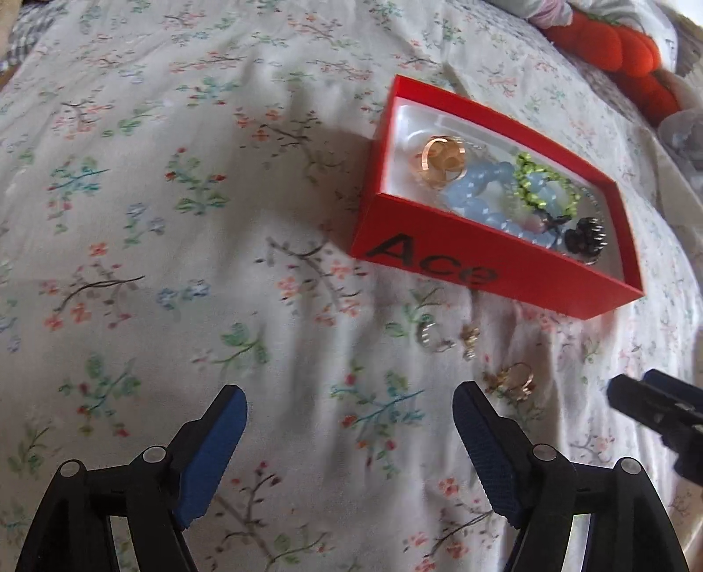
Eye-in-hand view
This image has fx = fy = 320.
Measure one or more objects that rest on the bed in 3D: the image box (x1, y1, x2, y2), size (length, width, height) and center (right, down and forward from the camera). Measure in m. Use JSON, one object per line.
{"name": "red box", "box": [351, 76, 644, 319], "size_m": [0.190, 0.102, 0.063], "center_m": [0.099, -0.047, 0.174]}

